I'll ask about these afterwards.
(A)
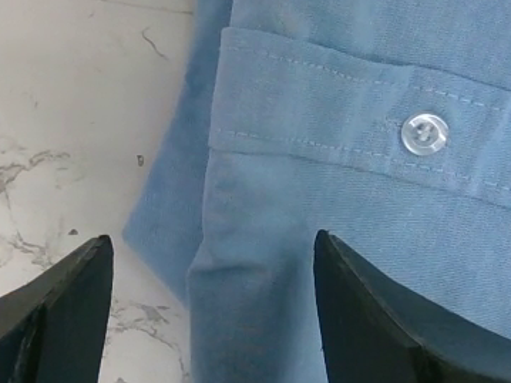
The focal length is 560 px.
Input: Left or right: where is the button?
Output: right
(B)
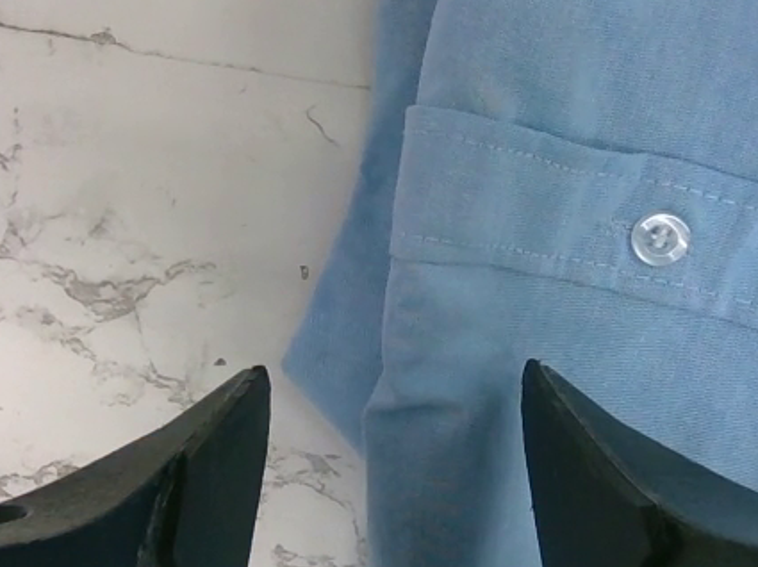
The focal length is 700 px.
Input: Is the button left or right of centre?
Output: right
